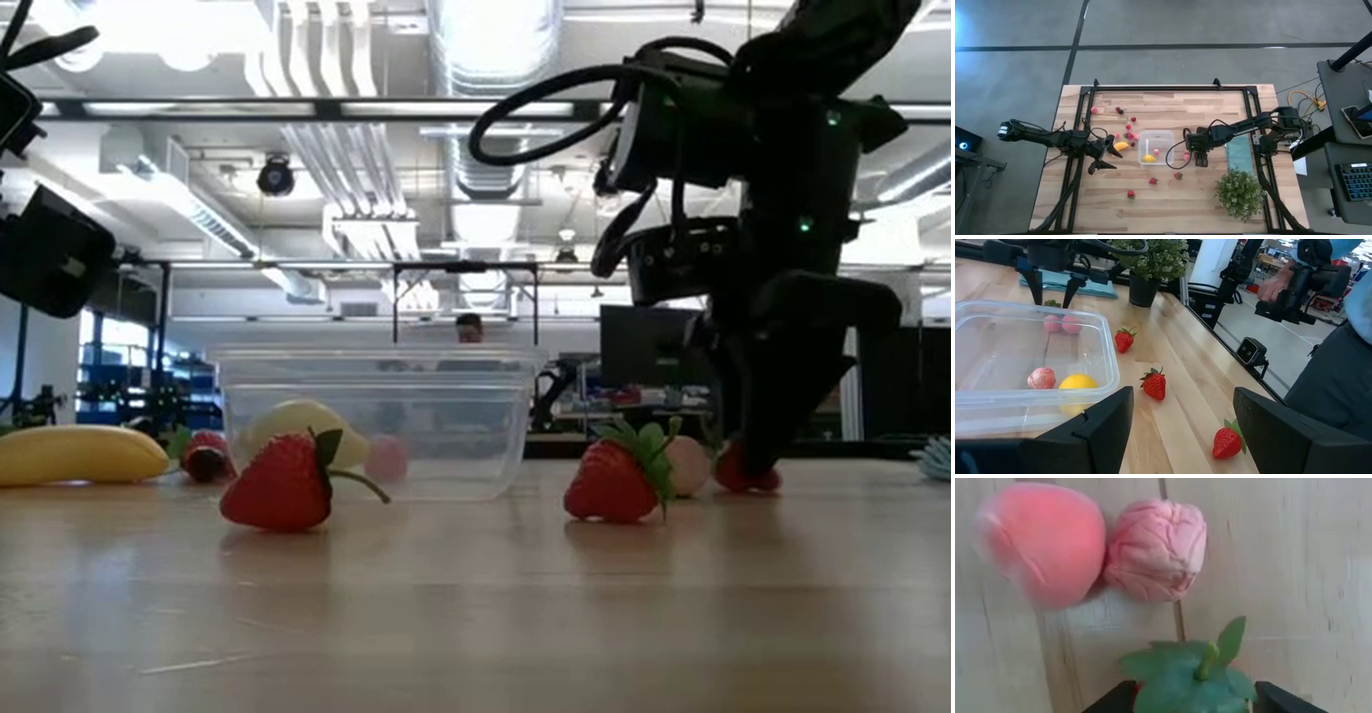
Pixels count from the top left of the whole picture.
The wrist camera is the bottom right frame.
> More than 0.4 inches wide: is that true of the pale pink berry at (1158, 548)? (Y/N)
Y.
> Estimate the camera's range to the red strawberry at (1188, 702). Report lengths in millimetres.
Approximately 99 millimetres.
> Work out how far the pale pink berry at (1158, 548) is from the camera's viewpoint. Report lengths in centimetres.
It's about 8.8 centimetres away.
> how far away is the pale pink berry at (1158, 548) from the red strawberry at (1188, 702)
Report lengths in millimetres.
It's about 42 millimetres.
